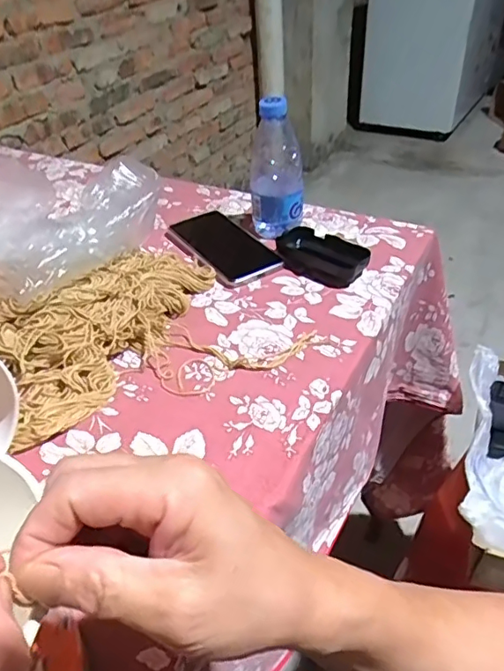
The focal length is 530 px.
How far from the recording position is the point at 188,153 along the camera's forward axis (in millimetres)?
2146

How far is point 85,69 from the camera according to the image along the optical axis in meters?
1.611

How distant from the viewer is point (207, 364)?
1.662 ft

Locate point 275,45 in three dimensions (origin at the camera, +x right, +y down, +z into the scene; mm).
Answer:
(113, -1402, 2579)

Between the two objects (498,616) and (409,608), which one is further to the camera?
(498,616)

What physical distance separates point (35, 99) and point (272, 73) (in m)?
1.502

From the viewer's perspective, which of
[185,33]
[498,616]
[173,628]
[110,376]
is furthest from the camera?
[185,33]

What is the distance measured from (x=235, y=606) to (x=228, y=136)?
2.474m

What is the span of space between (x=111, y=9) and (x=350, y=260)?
149.7 centimetres

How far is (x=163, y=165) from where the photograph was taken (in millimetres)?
2030

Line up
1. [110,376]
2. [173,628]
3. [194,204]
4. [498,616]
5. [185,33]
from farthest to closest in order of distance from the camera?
[185,33]
[194,204]
[110,376]
[498,616]
[173,628]

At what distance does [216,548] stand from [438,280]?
60.0cm

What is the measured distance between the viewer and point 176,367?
19.81 inches

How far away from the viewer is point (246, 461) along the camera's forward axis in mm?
419

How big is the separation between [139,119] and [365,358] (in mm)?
1659

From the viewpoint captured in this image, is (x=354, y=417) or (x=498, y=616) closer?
(x=498, y=616)

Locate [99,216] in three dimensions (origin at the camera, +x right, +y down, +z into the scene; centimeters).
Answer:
(-16.3, -12.7, 57.0)

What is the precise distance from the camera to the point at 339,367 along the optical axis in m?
0.495

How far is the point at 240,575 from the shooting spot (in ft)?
0.637

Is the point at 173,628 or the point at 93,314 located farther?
the point at 93,314

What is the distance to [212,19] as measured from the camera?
2227 mm

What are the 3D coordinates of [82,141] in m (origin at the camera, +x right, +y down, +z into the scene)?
(-0.522, -0.598, 1.644)

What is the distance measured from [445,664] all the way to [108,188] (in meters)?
0.511
